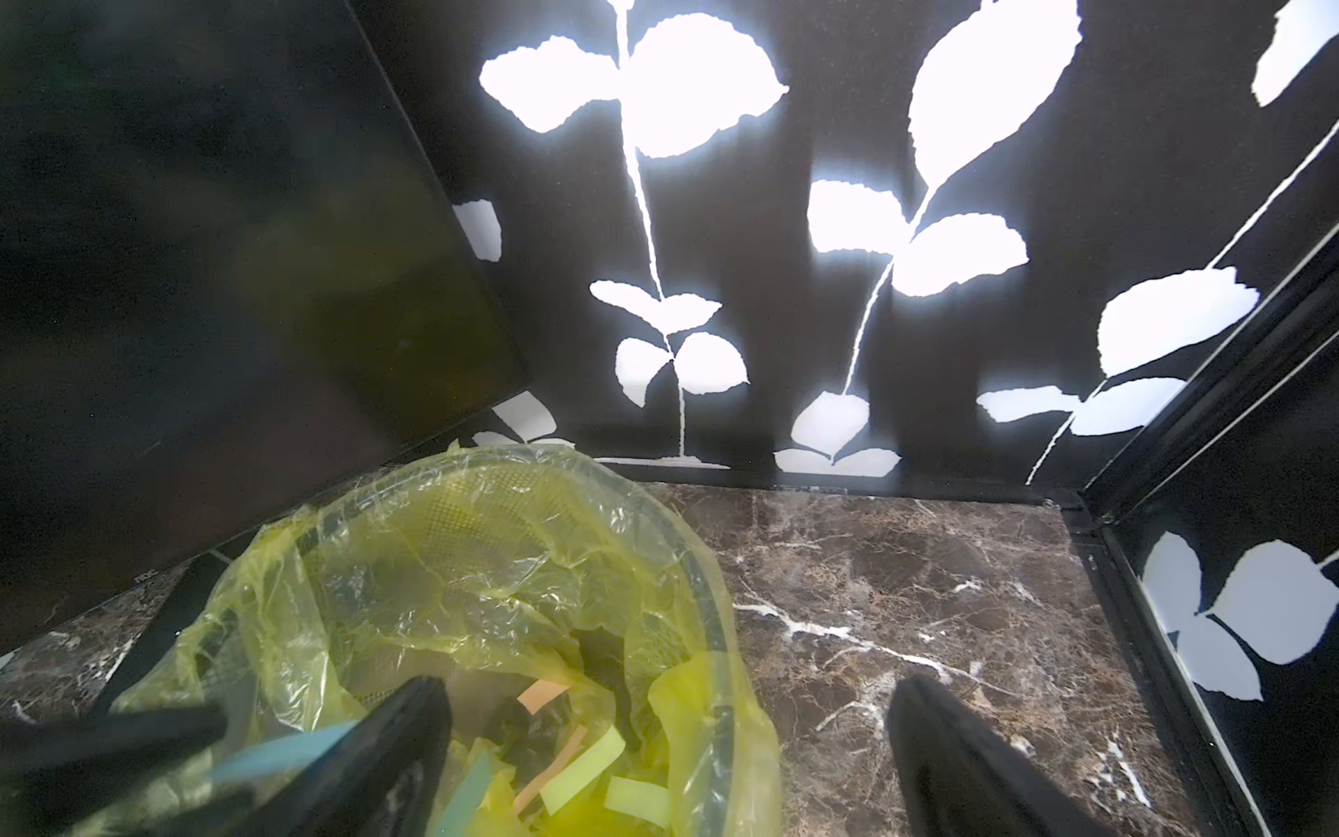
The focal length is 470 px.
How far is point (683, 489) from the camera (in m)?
0.558
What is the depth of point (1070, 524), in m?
0.488
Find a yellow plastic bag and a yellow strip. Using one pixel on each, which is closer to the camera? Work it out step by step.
Yellow plastic bag: at (499, 568), depth ≈ 31.1 cm
Yellow strip: at (593, 762), depth ≈ 35.2 cm
Compare the depths: 31.1 < 35.2
Closer: yellow plastic bag
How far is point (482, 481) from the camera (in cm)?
26.3
